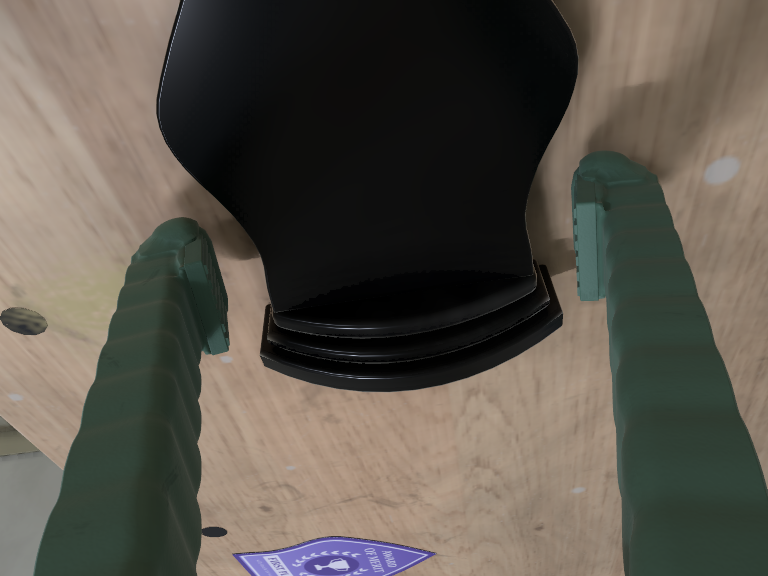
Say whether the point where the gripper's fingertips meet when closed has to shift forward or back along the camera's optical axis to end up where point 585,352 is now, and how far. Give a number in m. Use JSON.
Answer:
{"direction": "forward", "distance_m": 0.087}

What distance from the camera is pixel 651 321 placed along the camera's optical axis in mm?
124

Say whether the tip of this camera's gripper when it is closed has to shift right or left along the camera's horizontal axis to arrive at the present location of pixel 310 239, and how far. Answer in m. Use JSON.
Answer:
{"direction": "left", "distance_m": 0.029}

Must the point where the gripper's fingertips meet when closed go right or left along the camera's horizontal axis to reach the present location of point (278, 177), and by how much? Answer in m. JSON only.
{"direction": "left", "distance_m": 0.037}

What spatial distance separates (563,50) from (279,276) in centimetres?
12.2

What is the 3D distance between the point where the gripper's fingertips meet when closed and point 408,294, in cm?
2.4

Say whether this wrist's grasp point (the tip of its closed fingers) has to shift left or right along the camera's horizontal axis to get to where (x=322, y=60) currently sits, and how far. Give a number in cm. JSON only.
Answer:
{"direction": "left", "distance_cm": 2.0}

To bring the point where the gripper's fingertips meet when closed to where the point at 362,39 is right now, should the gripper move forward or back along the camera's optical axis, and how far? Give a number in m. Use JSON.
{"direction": "back", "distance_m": 0.057}

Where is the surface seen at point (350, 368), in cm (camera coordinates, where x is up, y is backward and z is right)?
(-3.1, -24.5, -1.3)

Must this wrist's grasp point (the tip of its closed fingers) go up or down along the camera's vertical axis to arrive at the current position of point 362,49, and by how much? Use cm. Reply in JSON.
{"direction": "up", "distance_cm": 4.8}

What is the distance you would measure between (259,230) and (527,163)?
92 millimetres

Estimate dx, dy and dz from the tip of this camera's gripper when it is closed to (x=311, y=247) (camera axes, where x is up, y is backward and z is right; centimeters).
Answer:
(-0.3, 0.7, -2.9)

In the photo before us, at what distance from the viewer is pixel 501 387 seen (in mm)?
339

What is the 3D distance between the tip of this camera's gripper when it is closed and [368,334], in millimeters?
37

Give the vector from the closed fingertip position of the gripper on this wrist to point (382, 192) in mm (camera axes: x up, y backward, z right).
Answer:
(14, 22, -4)

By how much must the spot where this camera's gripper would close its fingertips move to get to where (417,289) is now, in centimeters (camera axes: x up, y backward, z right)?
(-1.8, -1.0, 1.0)

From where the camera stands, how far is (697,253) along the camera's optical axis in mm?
272

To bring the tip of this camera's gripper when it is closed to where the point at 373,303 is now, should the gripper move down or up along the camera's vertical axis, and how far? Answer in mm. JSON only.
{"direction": "down", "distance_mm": 24}

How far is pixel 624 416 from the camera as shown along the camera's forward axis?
10.6cm

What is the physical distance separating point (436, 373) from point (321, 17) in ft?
0.425
